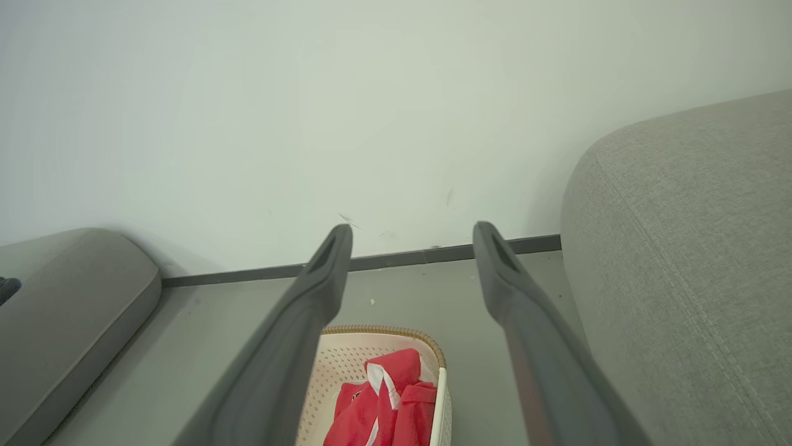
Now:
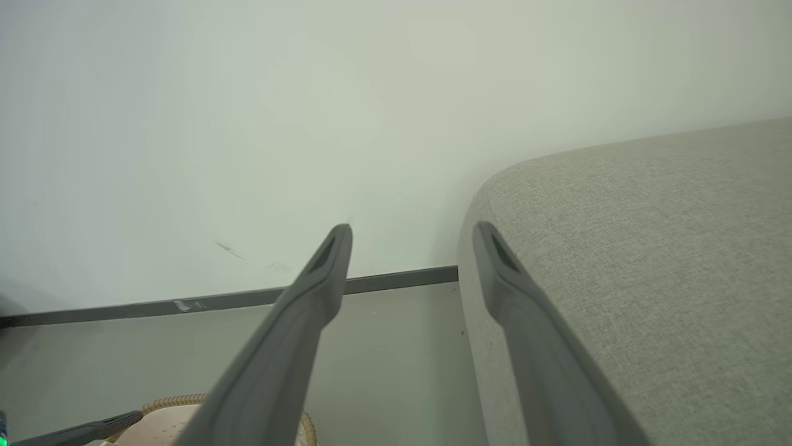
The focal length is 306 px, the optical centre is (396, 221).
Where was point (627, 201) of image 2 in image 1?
[736, 148]
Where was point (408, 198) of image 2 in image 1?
[508, 169]
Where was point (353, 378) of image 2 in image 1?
[457, 330]
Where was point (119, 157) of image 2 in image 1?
[270, 146]
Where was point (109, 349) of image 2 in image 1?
[254, 302]
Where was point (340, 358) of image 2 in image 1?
[444, 313]
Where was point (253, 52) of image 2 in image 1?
[380, 51]
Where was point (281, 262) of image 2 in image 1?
[389, 231]
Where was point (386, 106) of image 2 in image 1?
[491, 85]
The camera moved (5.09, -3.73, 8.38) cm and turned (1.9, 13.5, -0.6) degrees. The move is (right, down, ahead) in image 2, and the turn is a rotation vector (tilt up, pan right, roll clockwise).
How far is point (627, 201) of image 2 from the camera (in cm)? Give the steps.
Match in image 1: (736, 148)
Lens distortion: too large to triangulate
Depth by eye ≈ 24.7 cm
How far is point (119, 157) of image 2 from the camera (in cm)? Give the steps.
Match in image 1: (270, 146)
Lens distortion: too large to triangulate
Depth by eye ≈ 49.6 cm
